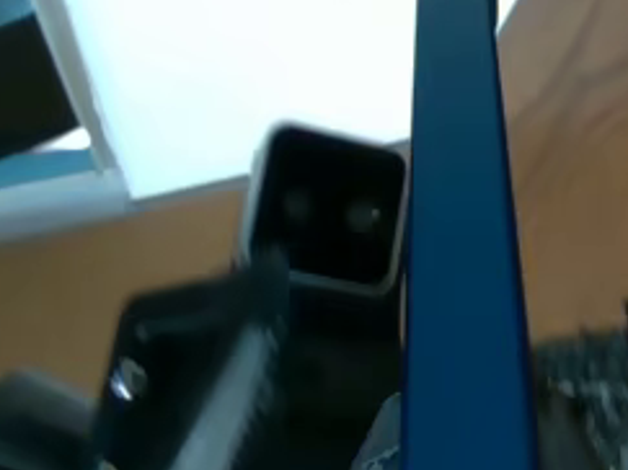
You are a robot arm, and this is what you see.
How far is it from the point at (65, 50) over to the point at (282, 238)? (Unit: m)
0.484 m

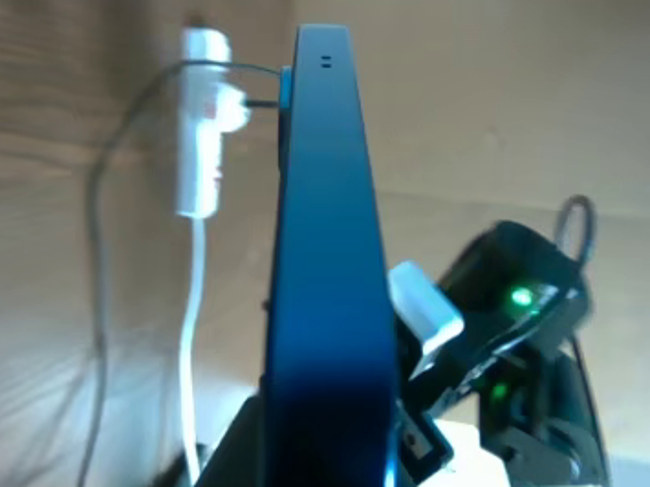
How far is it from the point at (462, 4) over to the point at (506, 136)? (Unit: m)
0.225 m

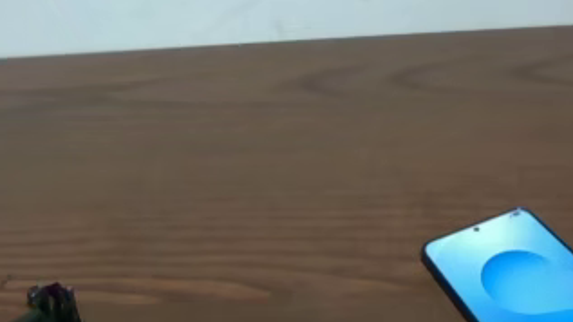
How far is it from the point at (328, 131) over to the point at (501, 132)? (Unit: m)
0.133 m

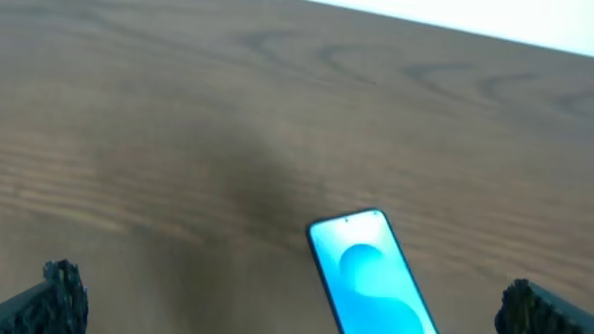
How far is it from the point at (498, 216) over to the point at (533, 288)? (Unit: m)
0.374 m

